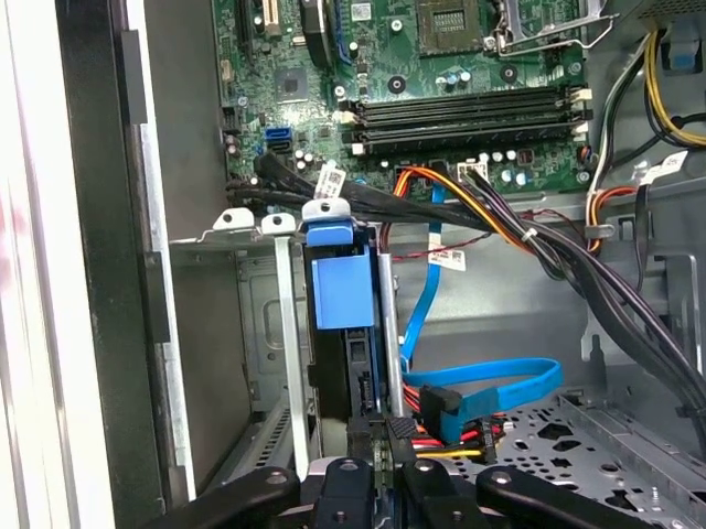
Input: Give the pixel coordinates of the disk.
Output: (341, 332)
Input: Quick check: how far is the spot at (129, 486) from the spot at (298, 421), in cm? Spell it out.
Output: Six centimetres
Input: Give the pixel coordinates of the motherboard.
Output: (441, 67)
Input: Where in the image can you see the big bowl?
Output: Not visible
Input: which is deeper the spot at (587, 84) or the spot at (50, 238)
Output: The spot at (50, 238)
